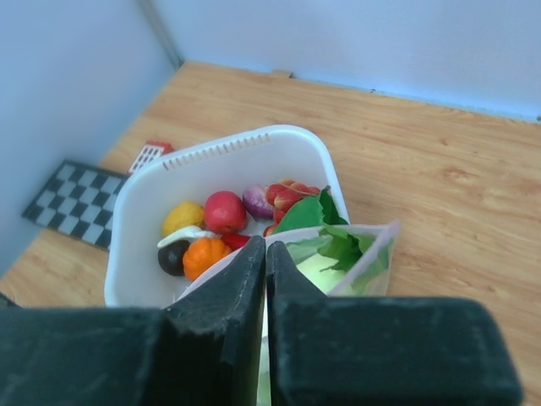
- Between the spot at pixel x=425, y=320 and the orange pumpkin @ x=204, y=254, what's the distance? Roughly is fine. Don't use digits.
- Fifty-six centimetres.
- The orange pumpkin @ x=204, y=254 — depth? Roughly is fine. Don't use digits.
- Fifty-seven centimetres.
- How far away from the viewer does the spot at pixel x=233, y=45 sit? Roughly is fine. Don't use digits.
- Eighty-nine centimetres.
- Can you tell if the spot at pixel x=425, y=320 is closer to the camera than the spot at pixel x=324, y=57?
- Yes.
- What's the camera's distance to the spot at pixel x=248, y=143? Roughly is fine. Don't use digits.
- Fifty-nine centimetres.
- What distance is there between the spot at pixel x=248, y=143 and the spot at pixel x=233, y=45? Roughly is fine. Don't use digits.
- Forty-two centimetres.
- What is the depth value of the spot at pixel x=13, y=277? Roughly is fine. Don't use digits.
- Seventy-five centimetres.
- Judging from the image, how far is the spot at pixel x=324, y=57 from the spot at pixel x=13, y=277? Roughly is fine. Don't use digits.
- Seventy-nine centimetres.
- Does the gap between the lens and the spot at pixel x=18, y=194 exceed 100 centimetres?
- No.
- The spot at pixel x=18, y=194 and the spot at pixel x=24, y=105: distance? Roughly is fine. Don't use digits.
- Nineteen centimetres.
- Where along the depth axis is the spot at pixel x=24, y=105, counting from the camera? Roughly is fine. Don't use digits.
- Seventy-four centimetres.
